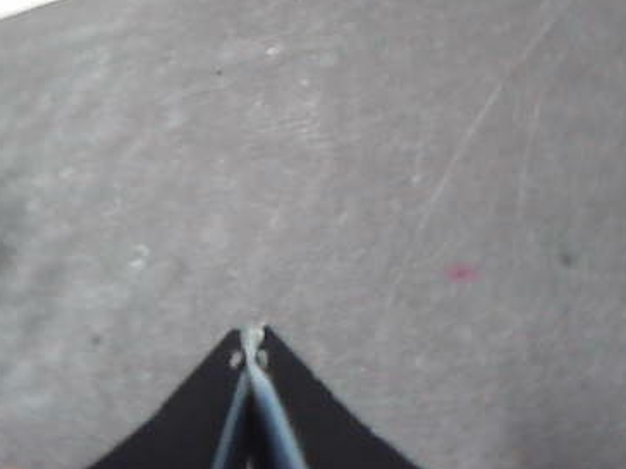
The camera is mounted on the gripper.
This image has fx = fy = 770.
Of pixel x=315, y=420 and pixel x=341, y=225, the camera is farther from pixel x=341, y=225.
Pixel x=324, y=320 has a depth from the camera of 30.7 cm.
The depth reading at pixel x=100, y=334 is 34.2 cm.
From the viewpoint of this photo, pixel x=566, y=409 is 24.6 cm away.
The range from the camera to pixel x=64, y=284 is 38.0 cm.
